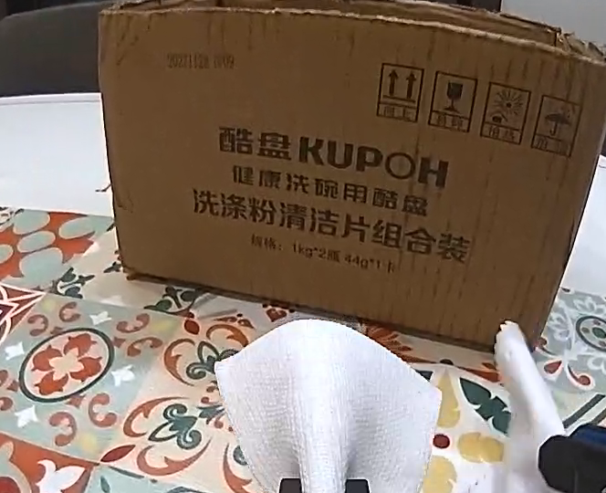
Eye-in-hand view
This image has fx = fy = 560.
* **distant one of point column 118, row 102, point column 567, row 145:** point column 118, row 102
* **distance camera to point column 55, row 435 (centimetres):** 21.8
* **lens-to-point column 266, row 403 distance (centimetres):** 13.8
